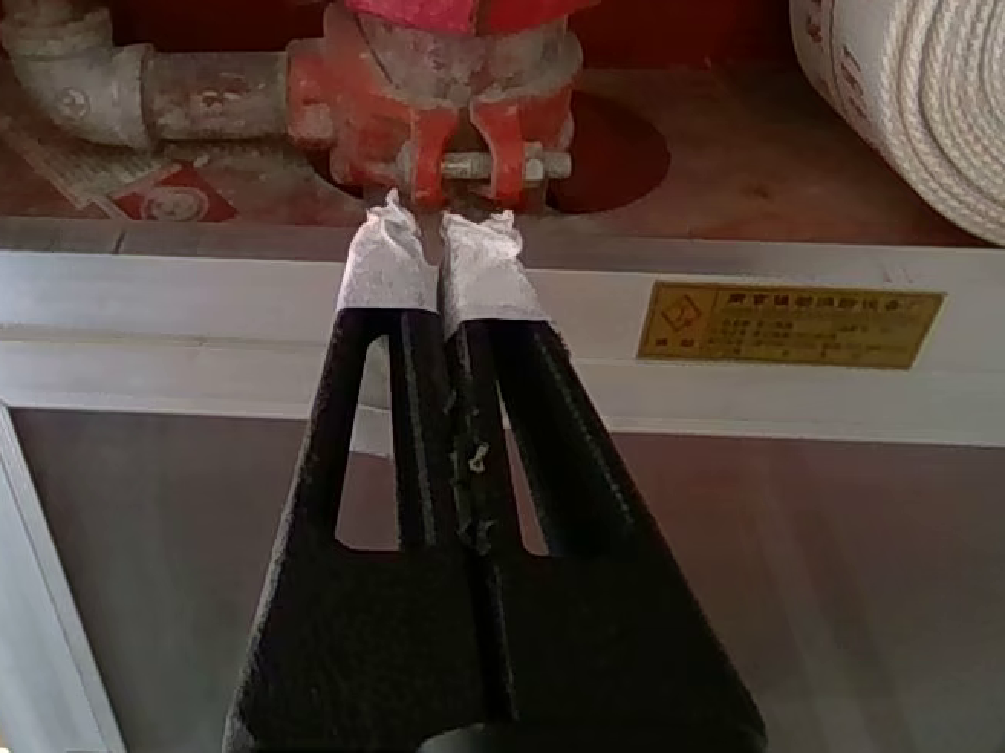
The yellow label near x=796, y=325 — real length in cm? 9 centimetres
